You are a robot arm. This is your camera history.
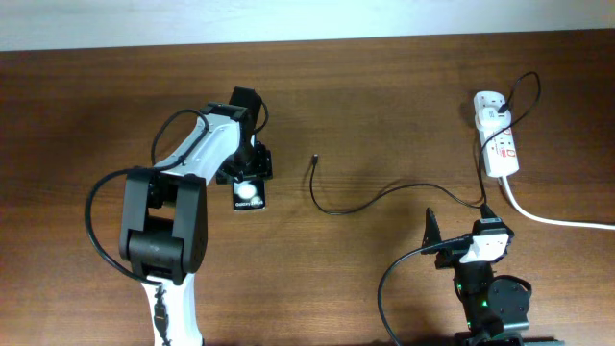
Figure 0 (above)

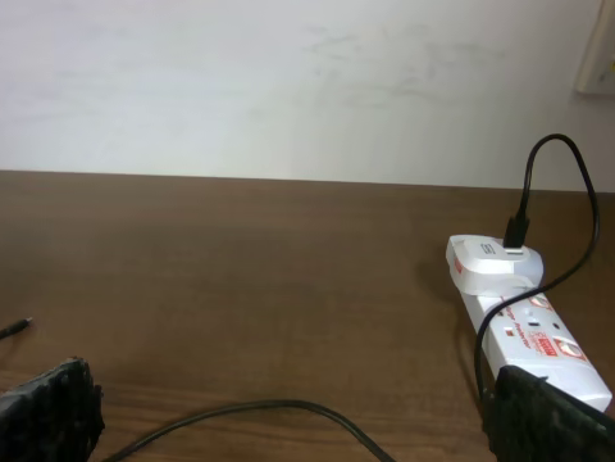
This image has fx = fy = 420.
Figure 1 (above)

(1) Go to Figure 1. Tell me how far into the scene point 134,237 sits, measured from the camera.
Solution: 47.6 cm
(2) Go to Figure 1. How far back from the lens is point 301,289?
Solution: 40.0 cm
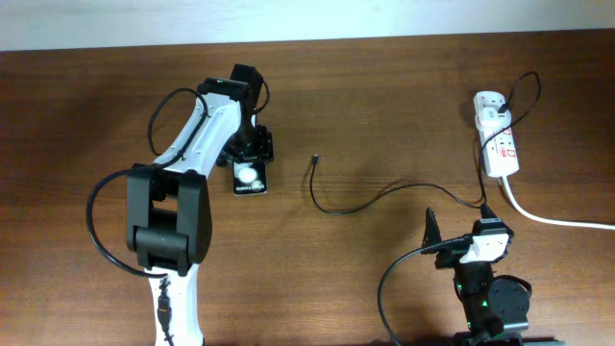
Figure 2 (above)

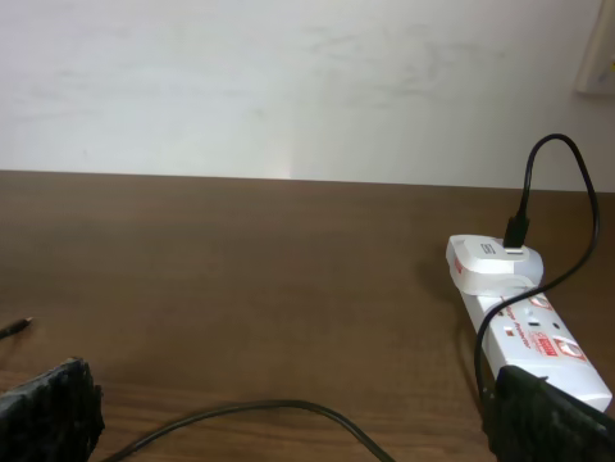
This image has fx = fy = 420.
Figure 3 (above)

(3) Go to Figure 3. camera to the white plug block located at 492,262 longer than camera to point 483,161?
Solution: No
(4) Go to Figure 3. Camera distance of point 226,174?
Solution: 62.5 cm
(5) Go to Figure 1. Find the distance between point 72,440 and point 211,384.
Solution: 22.6 cm
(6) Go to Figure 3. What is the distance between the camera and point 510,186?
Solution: 62.0 cm
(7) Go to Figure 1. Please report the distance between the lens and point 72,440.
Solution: 8.5 cm
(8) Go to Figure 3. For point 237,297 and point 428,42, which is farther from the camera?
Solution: Point 428,42
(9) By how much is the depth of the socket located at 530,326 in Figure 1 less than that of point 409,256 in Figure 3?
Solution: 13.5 cm
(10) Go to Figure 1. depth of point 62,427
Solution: 8.1 cm
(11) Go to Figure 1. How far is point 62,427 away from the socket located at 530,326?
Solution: 33.0 cm
